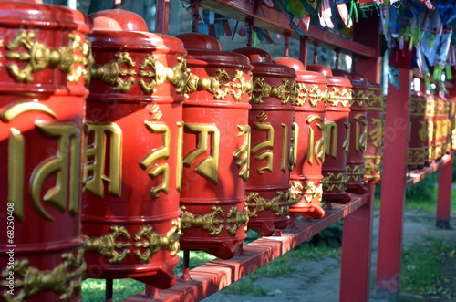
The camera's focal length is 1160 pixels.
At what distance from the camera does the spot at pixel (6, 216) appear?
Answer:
6.8 feet
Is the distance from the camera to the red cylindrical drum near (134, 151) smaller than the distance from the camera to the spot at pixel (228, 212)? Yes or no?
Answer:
Yes
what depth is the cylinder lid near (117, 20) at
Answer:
8.2 feet
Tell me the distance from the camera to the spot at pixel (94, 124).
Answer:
8.1 feet
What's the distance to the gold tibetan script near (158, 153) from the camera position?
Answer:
8.3 feet
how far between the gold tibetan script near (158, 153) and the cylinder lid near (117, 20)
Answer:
1.0 feet
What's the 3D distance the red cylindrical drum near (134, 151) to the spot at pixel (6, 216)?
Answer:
1.5 feet
